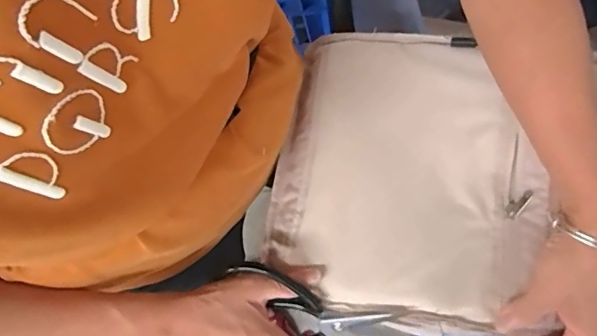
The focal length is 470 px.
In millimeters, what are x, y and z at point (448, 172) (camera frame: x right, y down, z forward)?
(145, 4, 435)

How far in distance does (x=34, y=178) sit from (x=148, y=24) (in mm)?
88

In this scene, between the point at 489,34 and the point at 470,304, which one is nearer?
the point at 489,34

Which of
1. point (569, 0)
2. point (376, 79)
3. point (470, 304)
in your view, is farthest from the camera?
point (376, 79)

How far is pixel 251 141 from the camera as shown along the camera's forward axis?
40.2cm

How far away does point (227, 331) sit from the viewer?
1.358 feet

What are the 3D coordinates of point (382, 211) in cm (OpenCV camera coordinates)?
(8.2, 4.1, 44.0)

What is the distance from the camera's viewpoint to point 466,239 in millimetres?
415

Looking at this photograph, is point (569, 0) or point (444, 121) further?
point (444, 121)

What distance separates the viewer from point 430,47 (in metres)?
0.470

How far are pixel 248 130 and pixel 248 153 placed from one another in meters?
0.020

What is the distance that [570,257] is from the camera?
31.8 cm

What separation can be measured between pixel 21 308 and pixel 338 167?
0.281 meters

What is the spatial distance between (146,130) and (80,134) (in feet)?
0.129

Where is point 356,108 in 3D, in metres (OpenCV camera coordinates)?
(0.062, -0.062, 0.478)

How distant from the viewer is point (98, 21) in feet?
0.710

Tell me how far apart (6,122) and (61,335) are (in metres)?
0.242

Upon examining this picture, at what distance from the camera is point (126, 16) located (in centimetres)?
22.8

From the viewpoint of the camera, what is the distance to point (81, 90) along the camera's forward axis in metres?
0.224

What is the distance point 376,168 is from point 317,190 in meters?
0.063

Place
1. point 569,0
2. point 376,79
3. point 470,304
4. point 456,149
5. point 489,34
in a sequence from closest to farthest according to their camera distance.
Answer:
point 569,0 < point 489,34 < point 470,304 < point 456,149 < point 376,79

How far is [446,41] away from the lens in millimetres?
463

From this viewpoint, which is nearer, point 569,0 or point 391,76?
point 569,0
